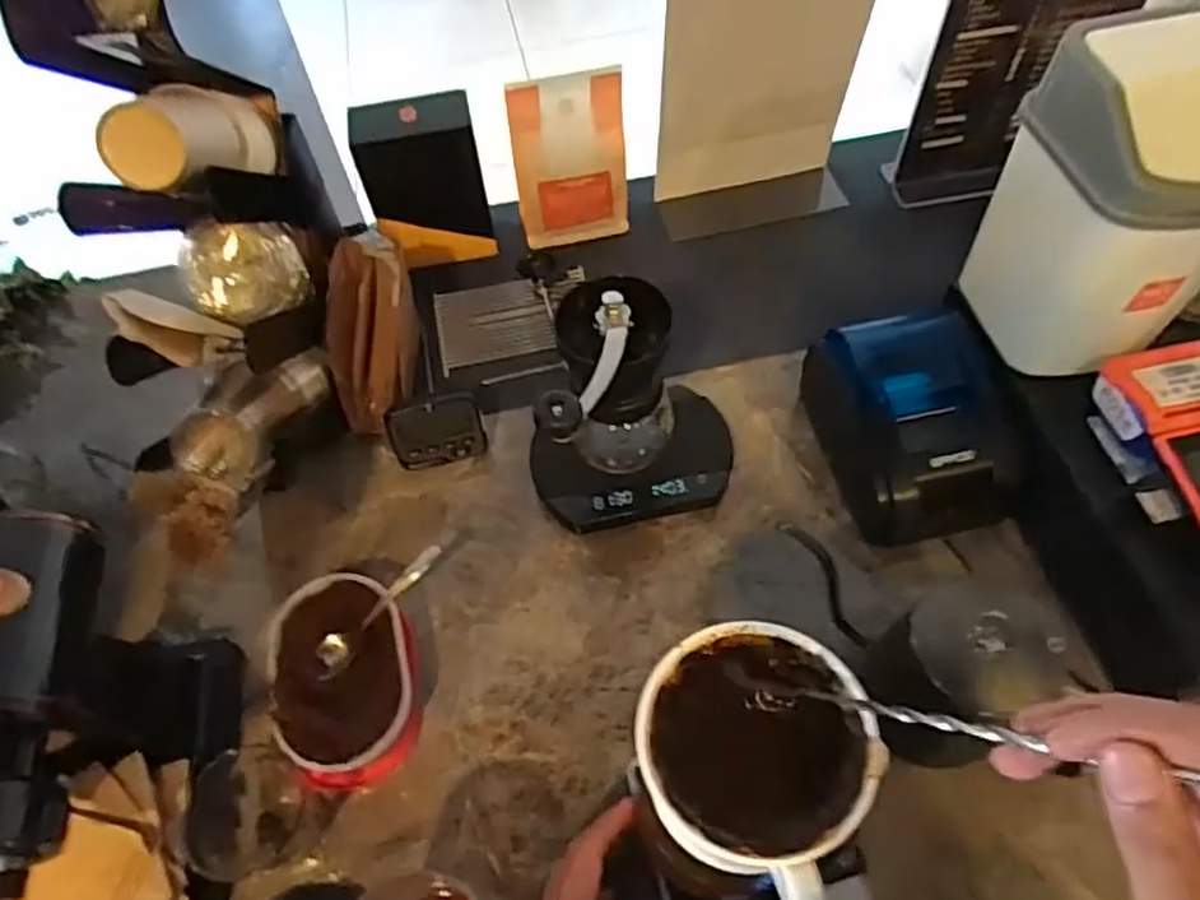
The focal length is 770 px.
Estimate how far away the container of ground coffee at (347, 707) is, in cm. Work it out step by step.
Opposite edges: (343, 571), (343, 791)
Actual span ≈ 17.0 cm
Span in pixels = 791 - 571 = 220 px
Distance = focal length × actual span / span in pixels = 770 × 17.0 / 220 = 59.5 cm
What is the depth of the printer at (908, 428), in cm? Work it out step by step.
Opposite edges: (868, 321), (954, 534)
Actual span ≈ 19.6 cm
Span in pixels = √((954 - 868)² + (534 - 321)²) = 230 px
Distance = focal length × actual span / span in pixels = 770 × 19.6 / 230 = 65.6 cm
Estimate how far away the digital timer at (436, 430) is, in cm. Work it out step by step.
Opposite edges: (389, 444), (482, 420)
Actual span ≈ 8.9 cm
Span in pixels = √((482 - 389)² + (444 - 420)²) = 96 px
Distance = focal length × actual span / span in pixels = 770 × 8.9 / 96 = 71.4 cm
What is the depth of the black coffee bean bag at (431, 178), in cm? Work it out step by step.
Opposite edges: (404, 98), (438, 264)
Actual span ≈ 17.5 cm
Span in pixels = √((438 - 404)² + (264 - 98)²) = 169 px
Distance = focal length × actual span / span in pixels = 770 × 17.5 / 169 = 79.7 cm
